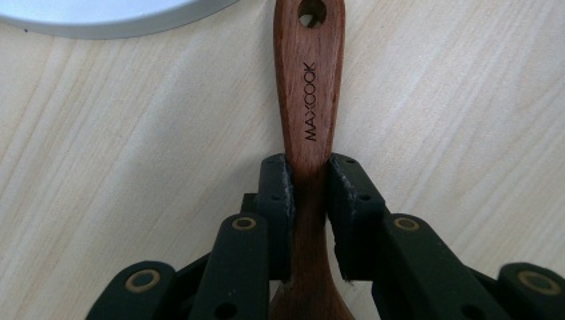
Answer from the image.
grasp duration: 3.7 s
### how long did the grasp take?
The grasp took 3.7 s.

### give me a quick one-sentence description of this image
A black gripper is closed around a brown wooden utensil with MAXCOOK on its handle, over a light wood-grain surface with a pale curved rim at the top left.

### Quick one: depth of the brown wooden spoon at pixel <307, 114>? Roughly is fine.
86 mm

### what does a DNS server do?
Translates domain names to IP addresses

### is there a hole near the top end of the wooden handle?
Yes, there's a round hole near its top end.

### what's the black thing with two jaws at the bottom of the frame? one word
Gripper

